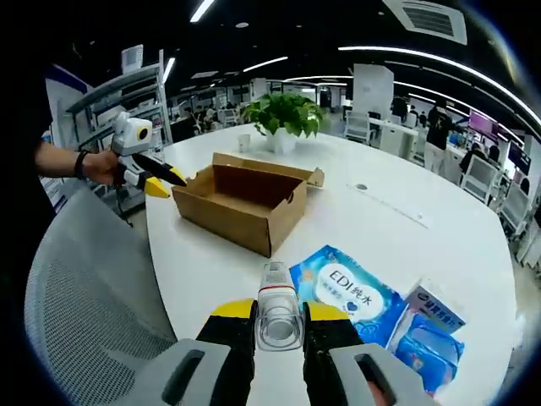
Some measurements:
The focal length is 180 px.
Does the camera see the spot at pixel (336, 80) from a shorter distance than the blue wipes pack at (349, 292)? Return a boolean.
False
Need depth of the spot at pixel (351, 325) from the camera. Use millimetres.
Estimated at 70 millimetres.
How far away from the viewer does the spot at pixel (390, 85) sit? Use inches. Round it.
134 inches, roughly.
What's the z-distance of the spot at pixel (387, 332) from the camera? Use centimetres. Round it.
About 15 centimetres from the camera.
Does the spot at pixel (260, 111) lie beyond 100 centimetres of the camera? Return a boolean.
False
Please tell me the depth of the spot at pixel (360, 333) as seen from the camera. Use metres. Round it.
Approximately 0.17 metres.
